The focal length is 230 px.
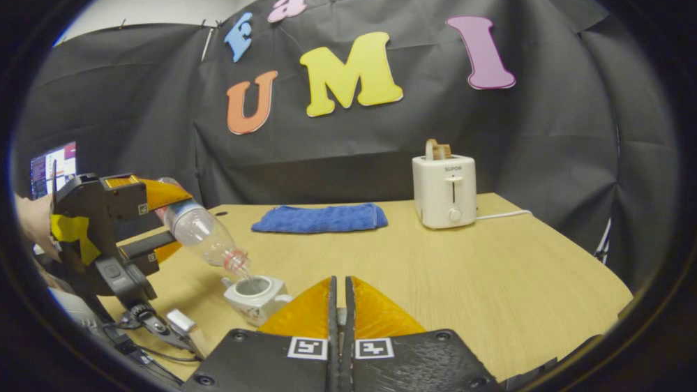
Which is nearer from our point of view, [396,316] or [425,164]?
[396,316]

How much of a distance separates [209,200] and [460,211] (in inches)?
54.30

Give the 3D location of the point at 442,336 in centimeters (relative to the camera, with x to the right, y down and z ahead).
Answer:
(3.8, 6.2, 6.8)

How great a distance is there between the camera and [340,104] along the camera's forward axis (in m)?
0.78

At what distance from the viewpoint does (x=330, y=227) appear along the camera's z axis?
1.800ft

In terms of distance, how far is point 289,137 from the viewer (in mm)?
900

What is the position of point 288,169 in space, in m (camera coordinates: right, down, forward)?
(-0.250, -0.129, 0.933)

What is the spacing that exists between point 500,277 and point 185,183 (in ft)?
5.11

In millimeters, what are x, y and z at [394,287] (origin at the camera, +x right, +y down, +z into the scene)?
(66, 146, 296)

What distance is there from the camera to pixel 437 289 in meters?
0.27

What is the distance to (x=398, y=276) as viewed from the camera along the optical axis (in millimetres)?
325

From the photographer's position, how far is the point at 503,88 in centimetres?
52.7

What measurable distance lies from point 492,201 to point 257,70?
1.23 metres

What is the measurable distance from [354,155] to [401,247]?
472 mm

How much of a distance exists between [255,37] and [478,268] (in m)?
1.50

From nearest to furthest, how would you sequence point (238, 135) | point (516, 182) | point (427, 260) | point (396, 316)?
point (396, 316)
point (427, 260)
point (516, 182)
point (238, 135)

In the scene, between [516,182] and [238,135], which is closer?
[516,182]

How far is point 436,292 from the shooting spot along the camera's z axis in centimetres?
26.5

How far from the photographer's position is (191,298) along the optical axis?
260 millimetres

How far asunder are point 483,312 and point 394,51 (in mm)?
851

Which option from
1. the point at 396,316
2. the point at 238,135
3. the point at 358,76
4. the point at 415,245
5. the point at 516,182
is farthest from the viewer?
the point at 238,135

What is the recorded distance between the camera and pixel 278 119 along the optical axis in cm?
91.5

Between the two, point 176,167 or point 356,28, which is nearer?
point 356,28
